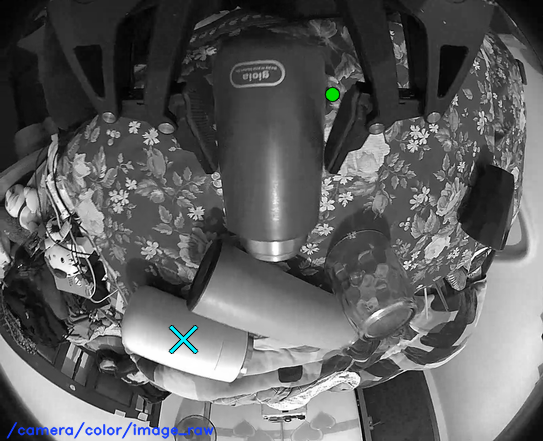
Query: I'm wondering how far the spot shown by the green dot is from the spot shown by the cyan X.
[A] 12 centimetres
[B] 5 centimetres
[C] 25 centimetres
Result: [C]
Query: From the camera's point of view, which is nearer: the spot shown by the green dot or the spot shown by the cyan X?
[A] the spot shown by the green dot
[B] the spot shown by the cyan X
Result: [A]
